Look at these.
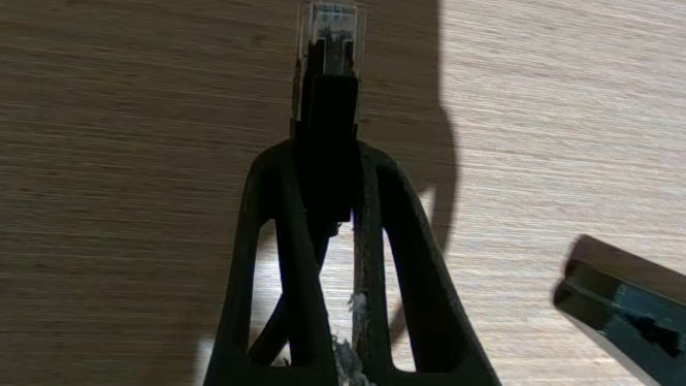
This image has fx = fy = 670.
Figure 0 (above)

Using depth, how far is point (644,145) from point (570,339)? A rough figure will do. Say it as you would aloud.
six centimetres
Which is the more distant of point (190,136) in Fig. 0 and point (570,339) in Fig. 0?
point (570,339) in Fig. 0
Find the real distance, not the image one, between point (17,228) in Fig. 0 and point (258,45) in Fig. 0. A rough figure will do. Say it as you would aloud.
seven centimetres
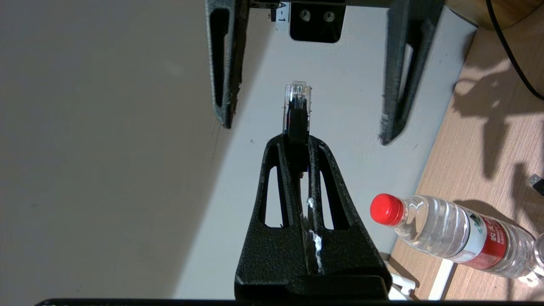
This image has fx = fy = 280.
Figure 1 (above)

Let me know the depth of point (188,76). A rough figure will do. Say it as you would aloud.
forty-four centimetres
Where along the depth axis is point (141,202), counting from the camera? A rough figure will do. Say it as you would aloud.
forty-four centimetres
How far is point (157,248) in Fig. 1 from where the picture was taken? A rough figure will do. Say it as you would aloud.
forty-five centimetres
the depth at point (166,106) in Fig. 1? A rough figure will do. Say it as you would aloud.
forty-four centimetres
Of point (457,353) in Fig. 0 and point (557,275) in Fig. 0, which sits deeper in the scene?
point (557,275) in Fig. 0
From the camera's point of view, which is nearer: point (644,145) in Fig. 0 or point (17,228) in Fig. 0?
point (17,228) in Fig. 0
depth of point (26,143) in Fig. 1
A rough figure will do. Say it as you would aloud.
forty centimetres
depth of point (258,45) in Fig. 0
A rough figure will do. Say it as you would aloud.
fifteen centimetres
